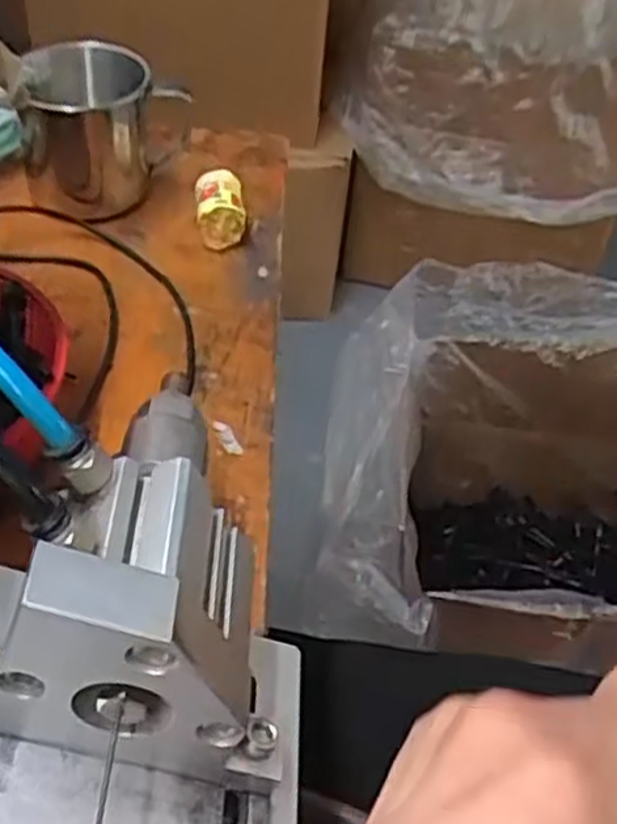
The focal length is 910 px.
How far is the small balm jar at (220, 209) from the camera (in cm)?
48.2
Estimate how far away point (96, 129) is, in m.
0.46
